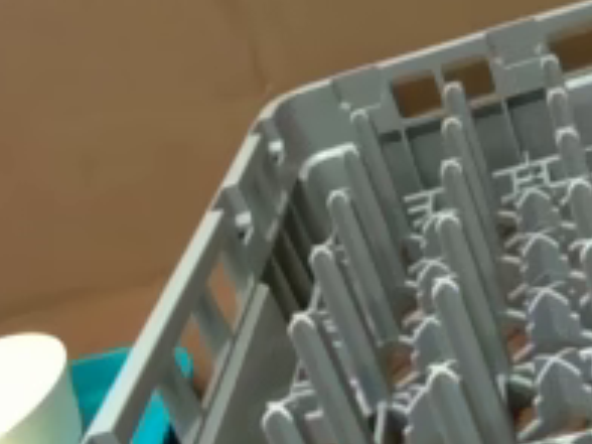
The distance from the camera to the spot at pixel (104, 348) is 62.8 centimeters.
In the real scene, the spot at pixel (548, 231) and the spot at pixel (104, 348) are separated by 28.8 centimeters, point to point.
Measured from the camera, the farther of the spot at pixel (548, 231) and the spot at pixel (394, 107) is the spot at pixel (394, 107).
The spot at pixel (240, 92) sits 62.4 centimeters from the camera.
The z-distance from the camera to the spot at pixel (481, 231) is 49.7 centimeters.
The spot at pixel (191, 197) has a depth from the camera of 66.4 centimeters.
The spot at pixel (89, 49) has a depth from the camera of 62.8 centimeters.
